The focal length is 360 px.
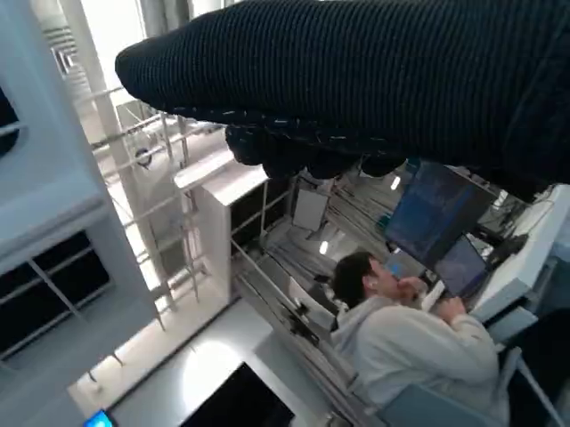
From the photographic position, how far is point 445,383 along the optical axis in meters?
1.04

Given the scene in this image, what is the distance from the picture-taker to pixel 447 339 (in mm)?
987

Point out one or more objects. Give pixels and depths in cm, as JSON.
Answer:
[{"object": "seated person", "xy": [401, 338], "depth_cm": 103.1}]

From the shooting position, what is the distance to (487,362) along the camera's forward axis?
98.5 centimetres

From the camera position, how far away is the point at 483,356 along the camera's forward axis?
0.98m

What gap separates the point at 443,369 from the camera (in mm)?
991

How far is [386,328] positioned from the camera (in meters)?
1.06

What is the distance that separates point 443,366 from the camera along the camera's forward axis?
3.242 ft
